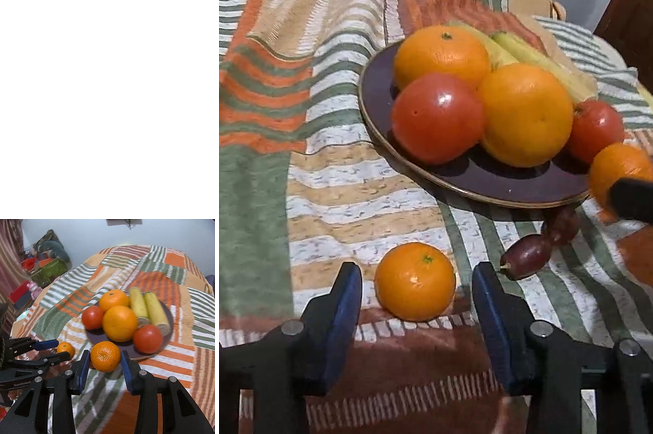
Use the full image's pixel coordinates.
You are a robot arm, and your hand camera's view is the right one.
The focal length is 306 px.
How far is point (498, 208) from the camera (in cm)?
17.3
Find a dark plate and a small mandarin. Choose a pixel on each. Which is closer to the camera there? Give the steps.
Dark plate: at (482, 182), depth ≈ 17.5 cm
Small mandarin: at (415, 280), depth ≈ 11.6 cm
Comparison: 11.6 < 17.5
Closer to the camera: small mandarin
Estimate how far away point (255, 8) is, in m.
0.263
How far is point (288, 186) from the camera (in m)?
0.155
